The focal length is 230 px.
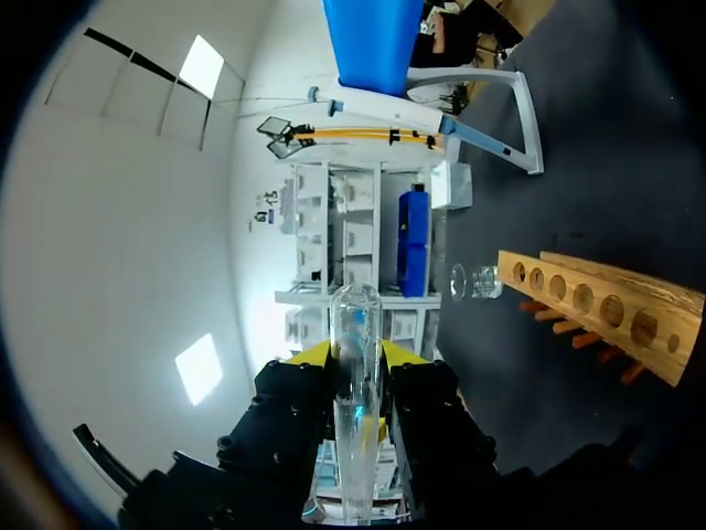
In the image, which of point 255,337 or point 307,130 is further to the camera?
point 255,337

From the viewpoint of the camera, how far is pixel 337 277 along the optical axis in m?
2.33

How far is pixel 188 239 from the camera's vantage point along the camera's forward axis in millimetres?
1732

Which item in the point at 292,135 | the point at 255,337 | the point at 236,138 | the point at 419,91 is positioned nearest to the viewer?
the point at 292,135

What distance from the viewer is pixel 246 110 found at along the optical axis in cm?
218.2

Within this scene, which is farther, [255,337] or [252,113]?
[255,337]

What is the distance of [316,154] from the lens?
2200mm

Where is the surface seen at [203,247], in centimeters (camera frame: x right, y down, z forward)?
(-155.1, -10.6, 197.4)

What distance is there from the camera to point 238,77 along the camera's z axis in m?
1.97

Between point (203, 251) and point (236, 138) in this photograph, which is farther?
point (236, 138)

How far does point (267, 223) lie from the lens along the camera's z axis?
238.5cm

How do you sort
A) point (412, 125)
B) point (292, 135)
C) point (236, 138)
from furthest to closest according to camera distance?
point (236, 138) → point (292, 135) → point (412, 125)

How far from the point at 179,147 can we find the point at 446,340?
2328 millimetres

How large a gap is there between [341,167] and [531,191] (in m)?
1.94

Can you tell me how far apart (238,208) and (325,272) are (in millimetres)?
1377

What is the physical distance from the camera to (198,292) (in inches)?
74.43

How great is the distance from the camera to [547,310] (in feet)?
0.54

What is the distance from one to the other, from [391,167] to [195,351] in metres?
2.63

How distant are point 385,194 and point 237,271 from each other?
1879mm

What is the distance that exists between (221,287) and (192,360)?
2.988 feet

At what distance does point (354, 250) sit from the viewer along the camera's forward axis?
73.44 inches

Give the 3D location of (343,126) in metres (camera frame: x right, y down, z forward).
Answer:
(-0.149, -1.393, 2.182)

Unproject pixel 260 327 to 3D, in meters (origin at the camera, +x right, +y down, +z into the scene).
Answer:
(-1.183, 0.841, 2.588)
